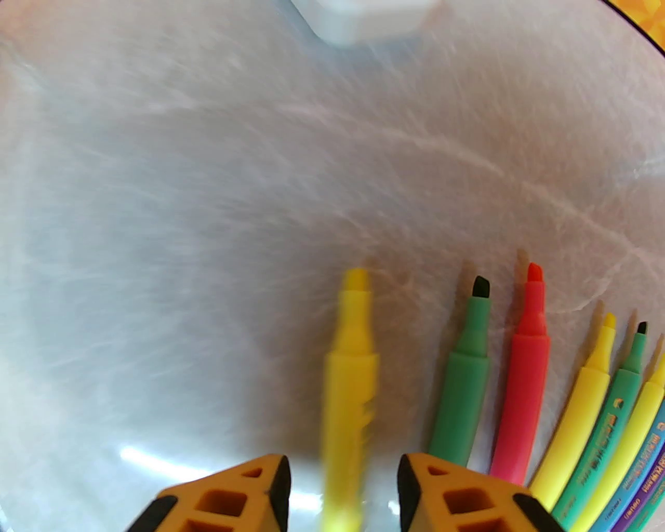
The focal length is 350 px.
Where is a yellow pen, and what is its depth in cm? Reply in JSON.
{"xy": [351, 364], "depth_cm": 10.1}
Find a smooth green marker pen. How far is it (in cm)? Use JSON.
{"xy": [458, 416], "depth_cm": 10.4}
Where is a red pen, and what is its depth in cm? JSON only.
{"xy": [530, 355], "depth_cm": 10.7}
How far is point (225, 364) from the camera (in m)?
0.111
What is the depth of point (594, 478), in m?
0.105
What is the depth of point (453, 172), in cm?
11.7
